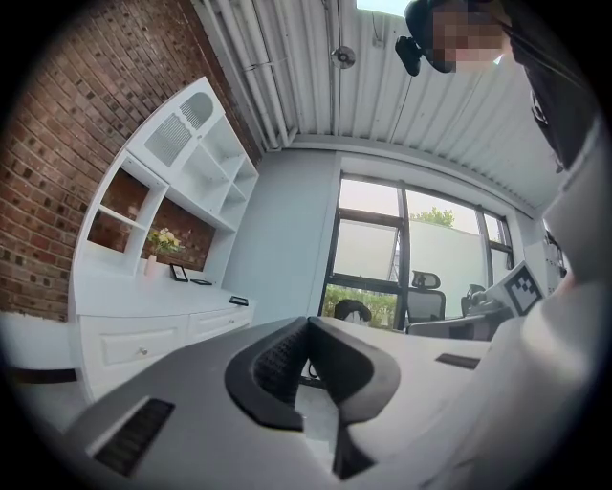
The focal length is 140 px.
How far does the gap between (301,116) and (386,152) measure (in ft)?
3.897

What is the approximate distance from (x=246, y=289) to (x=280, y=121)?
181.0 centimetres

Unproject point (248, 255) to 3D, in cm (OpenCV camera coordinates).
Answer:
(-59.5, 11.9, 146.3)

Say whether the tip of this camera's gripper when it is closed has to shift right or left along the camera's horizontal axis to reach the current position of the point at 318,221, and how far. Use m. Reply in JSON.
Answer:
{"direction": "right", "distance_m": 0.140}

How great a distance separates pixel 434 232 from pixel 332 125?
1.994 m

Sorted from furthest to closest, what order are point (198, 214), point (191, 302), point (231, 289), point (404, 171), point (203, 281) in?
point (404, 171) → point (231, 289) → point (203, 281) → point (198, 214) → point (191, 302)

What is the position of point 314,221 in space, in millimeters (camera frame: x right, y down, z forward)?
(99, -231, 1475)

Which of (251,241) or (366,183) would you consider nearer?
(251,241)

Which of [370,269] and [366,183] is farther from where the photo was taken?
[366,183]

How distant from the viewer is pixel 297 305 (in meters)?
1.255

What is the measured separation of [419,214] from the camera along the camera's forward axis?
1.681 metres

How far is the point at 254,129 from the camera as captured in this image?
4.808 feet

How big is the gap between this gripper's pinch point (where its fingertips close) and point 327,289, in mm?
1521

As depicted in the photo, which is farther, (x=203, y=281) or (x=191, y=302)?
(x=203, y=281)

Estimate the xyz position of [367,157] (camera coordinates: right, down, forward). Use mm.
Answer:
(831, -1140, 1648)

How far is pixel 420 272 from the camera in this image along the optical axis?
1.185 m

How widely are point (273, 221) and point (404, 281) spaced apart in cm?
159.3

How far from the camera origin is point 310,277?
4.318ft

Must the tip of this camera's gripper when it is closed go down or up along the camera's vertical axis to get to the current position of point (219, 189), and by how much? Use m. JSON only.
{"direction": "up", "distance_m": 0.468}

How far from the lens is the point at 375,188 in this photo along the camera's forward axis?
188.0 cm

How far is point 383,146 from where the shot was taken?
1539 millimetres

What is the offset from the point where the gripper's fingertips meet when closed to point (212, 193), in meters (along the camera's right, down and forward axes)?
(-0.719, -0.442, 0.868)

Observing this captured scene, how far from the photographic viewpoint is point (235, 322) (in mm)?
745

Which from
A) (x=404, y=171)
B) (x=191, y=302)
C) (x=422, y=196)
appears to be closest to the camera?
(x=191, y=302)

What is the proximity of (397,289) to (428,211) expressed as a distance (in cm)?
125.6

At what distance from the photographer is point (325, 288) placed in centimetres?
152.4

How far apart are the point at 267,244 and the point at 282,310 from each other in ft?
2.205
